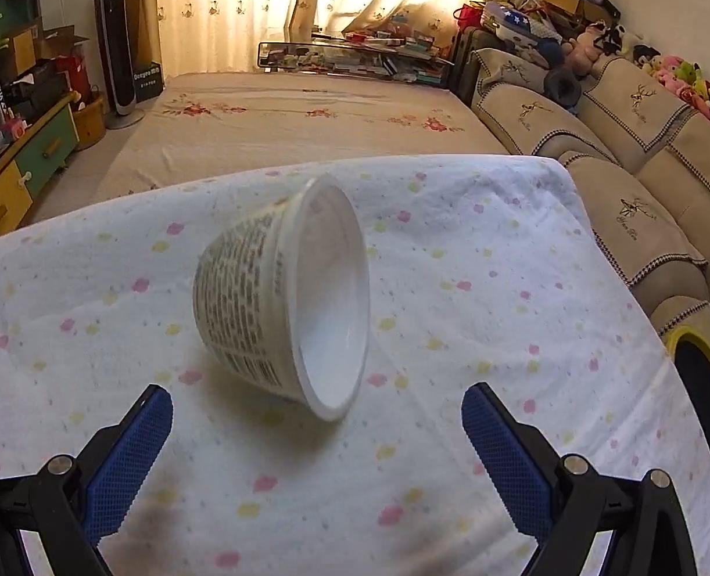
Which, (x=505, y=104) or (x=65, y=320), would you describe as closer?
(x=65, y=320)

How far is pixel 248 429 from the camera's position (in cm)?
14.1

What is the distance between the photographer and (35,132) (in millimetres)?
925

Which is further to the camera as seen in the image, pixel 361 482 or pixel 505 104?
pixel 505 104

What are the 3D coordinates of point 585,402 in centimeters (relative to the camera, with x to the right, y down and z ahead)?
(14.4, 6.8, 17.9)

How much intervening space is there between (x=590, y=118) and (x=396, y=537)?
220.4cm

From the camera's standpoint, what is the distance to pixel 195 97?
1525 mm

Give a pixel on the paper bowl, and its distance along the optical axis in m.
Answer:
[284,298], 0.100 m

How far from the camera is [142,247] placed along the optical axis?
0.571 feet

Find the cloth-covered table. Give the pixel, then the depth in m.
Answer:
[433, 490], 0.138 m

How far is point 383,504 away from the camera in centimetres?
13.1

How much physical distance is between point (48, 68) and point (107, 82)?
1.558 feet

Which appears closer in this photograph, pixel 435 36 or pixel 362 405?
pixel 362 405

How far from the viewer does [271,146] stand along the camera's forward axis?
124.9 cm

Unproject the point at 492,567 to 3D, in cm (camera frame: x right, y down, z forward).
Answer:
(6.8, 12.5, 11.7)

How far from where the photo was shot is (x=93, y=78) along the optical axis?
1356 mm

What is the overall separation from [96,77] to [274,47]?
1136mm

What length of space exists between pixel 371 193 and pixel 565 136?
149.0 cm

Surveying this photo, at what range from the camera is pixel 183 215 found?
7.33 inches
